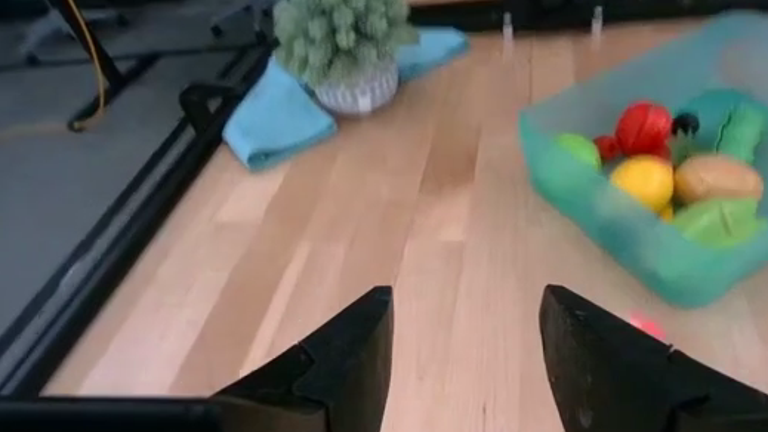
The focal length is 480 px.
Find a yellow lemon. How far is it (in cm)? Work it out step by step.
Position in the image: (642, 176)
Edges: (623, 162), (672, 193)
Size in pixels = √((672 − 623)² + (193 − 162)²) = 58 px
Actual size ≈ 4.0 cm
Depth = focal length × actual size ÷ size in pixels = 480 × 4.0 ÷ 58 = 33.1 cm
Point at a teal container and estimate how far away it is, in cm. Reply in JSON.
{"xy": [753, 59], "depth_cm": 43.1}
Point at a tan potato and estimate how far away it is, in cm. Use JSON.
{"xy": [711, 176], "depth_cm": 33.5}
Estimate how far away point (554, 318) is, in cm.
9.4
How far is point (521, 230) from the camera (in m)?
0.376
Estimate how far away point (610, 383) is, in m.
0.074
